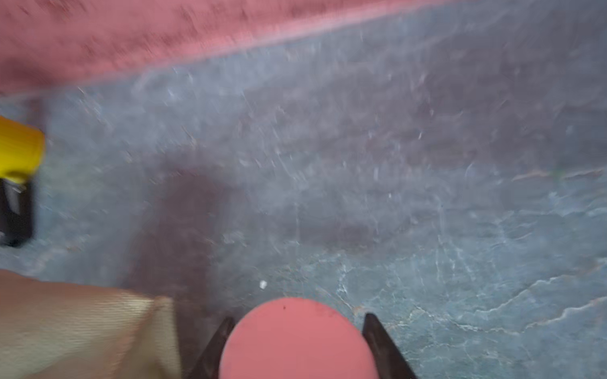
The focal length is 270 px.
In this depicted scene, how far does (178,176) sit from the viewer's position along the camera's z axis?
1.114ft

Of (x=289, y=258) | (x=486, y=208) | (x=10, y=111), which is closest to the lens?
(x=486, y=208)

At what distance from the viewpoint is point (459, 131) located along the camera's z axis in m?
0.26

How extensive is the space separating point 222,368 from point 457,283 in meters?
0.22

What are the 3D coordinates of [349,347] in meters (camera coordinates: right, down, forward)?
(0.012, 0.040, 0.076)

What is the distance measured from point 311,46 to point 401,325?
296 mm

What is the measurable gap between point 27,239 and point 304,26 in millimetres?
494

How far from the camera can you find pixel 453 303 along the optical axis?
0.23 meters

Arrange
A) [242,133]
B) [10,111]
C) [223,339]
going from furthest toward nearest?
[10,111]
[242,133]
[223,339]

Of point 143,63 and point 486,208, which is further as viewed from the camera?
point 143,63

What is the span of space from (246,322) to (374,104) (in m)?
0.26

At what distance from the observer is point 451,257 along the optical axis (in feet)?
0.77

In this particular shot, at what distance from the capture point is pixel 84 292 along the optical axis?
159 mm

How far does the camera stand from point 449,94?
0.874 ft

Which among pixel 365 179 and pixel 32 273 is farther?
pixel 32 273

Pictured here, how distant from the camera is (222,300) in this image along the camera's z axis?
284 mm

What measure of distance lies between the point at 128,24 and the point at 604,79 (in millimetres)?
524

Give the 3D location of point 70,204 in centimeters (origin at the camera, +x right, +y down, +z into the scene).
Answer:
(-34.7, 2.0, 38.6)

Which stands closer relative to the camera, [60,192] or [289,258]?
[289,258]

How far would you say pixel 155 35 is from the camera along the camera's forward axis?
377mm

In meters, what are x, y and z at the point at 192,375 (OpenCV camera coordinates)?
(-0.026, 0.040, 0.063)

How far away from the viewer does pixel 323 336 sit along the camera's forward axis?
7.5cm

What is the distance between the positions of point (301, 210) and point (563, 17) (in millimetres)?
294
